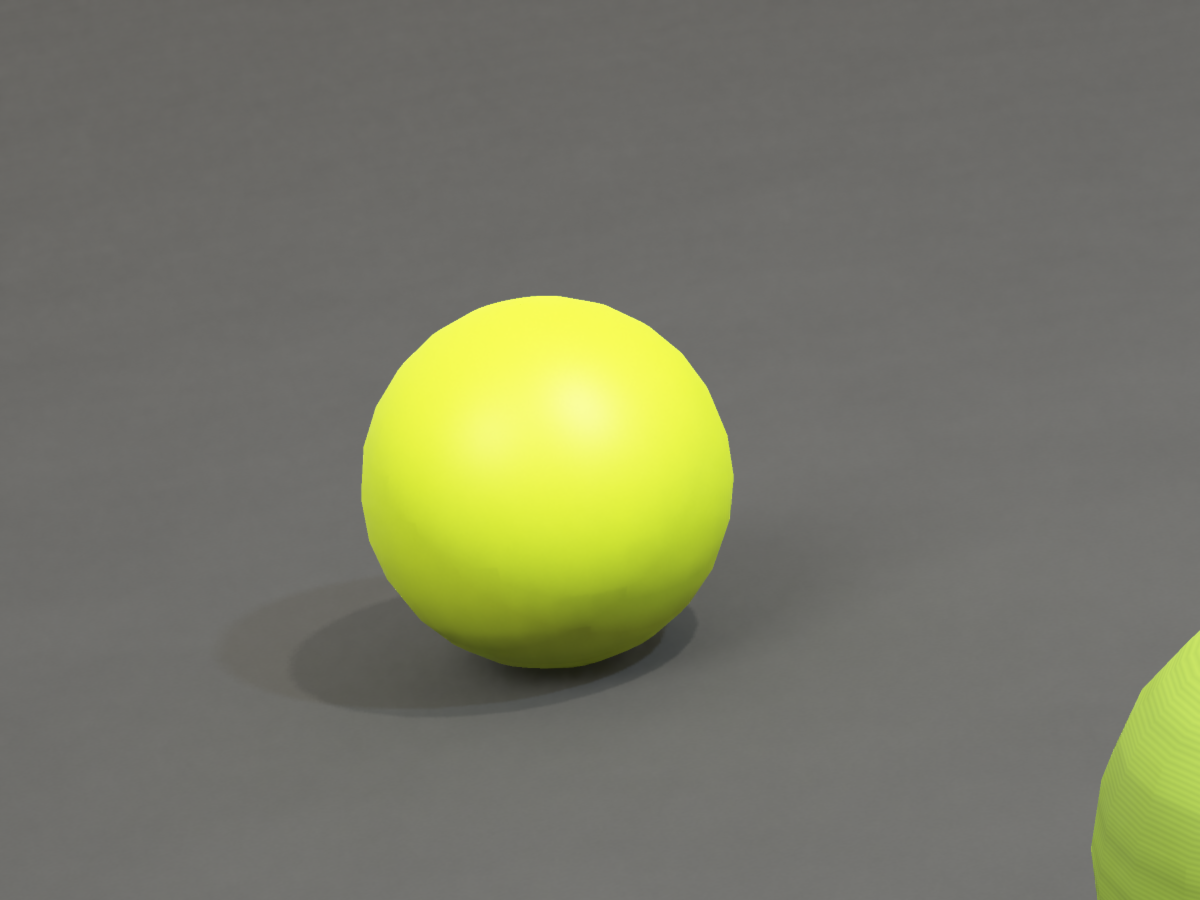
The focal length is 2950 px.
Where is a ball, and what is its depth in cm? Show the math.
Pixel: (546, 482)
Endpoints: (537, 667), (557, 296)
Size in the image = √((557 - 537)² + (667 - 296)²) = 372 px
Real size ≈ 6.5 cm
Distance = focal length × real size / size in the image = 2950 × 6.5 / 372 = 51.5 cm
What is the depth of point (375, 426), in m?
0.519
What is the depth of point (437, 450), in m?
0.502
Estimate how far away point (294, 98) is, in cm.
128.0
